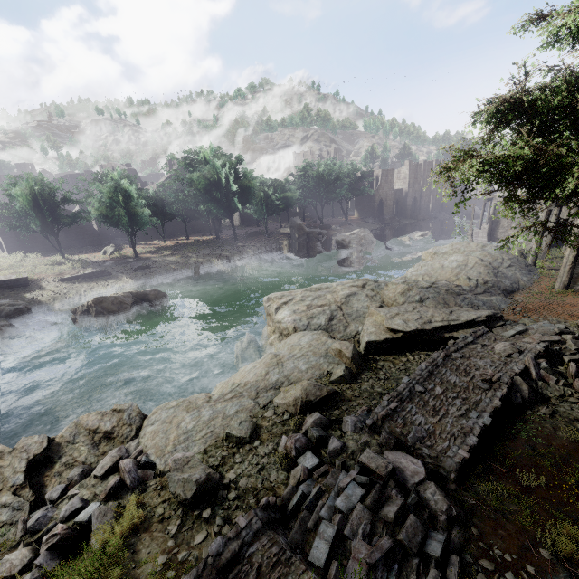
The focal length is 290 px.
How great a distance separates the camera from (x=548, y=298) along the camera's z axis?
15523 millimetres

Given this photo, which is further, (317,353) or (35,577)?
(317,353)

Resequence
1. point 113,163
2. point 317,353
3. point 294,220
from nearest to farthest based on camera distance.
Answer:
1. point 317,353
2. point 294,220
3. point 113,163

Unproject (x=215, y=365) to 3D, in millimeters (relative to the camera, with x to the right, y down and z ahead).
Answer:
(-4107, 4258, 16125)

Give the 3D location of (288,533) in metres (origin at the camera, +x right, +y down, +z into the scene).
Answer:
(-0.02, 4.01, 4.77)

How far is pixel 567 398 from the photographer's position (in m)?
7.50

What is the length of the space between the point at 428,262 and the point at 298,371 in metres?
16.7

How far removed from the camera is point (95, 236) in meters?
41.5

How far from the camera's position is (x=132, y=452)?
316 inches

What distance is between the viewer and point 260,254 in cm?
3778

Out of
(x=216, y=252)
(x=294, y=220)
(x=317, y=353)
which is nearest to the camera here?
(x=317, y=353)

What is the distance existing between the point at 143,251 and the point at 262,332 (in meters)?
25.3

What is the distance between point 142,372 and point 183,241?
1247 inches

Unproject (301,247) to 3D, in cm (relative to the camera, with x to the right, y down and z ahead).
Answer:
(182, -628, 4325)

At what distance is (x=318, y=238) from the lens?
47188 millimetres

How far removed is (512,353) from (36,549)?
12612mm

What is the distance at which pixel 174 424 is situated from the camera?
829cm

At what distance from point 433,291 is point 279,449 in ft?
36.7

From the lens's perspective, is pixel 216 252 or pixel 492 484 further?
pixel 216 252

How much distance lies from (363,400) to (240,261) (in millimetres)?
28404

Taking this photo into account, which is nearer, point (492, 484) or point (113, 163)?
point (492, 484)

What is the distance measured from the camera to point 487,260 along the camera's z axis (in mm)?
19734

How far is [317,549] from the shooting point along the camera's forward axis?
14.3 ft
